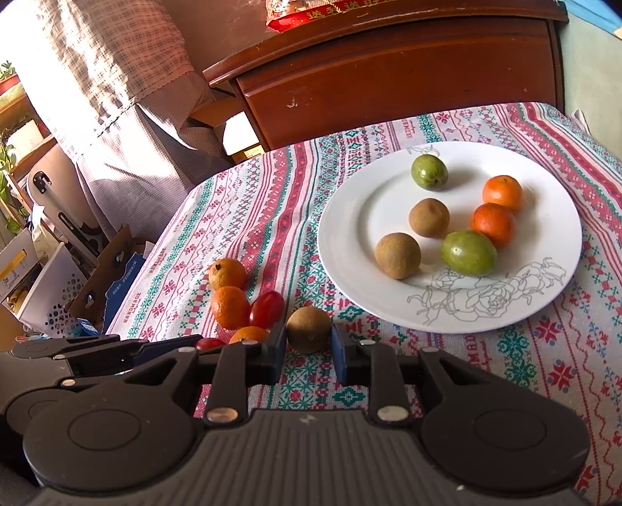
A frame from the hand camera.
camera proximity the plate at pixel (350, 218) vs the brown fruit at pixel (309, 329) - The brown fruit
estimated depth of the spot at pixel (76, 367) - 0.12 meters
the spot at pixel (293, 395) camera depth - 0.15 meters
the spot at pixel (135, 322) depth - 0.26 meters
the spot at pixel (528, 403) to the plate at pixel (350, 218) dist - 0.19 meters
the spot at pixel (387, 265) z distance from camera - 0.17 meters
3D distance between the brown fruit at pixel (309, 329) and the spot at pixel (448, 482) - 0.11 meters
